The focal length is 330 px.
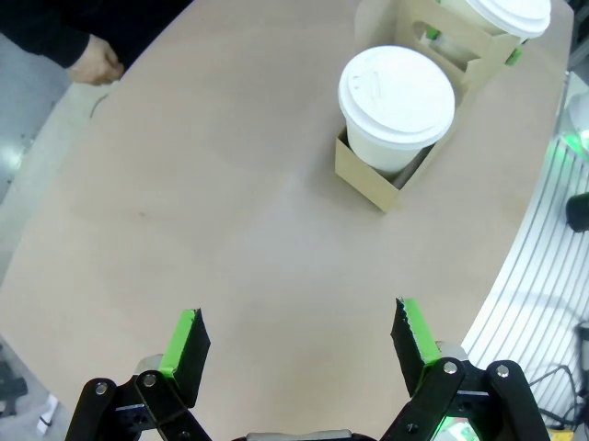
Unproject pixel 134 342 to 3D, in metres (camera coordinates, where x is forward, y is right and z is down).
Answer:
(0.376, -0.204, 0.150)

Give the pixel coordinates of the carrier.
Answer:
(386, 175)

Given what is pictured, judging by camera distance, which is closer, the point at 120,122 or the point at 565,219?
the point at 120,122

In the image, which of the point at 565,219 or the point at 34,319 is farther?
the point at 565,219

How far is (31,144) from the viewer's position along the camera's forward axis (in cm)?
133.8

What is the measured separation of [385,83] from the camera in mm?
219

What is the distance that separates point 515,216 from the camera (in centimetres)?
40.3

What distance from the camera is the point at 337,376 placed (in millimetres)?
374

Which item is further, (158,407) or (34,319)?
(34,319)

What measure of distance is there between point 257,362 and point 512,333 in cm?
47.8

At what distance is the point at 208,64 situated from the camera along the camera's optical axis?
0.432 metres

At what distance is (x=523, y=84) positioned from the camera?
0.436 metres

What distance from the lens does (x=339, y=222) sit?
400mm

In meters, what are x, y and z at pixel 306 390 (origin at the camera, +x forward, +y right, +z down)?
(0.371, 0.015, 0.200)

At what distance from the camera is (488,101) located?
0.429 m

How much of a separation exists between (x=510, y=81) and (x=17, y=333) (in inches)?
35.24

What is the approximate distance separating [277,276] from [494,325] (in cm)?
42.3

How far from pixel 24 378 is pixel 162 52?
171.8 centimetres
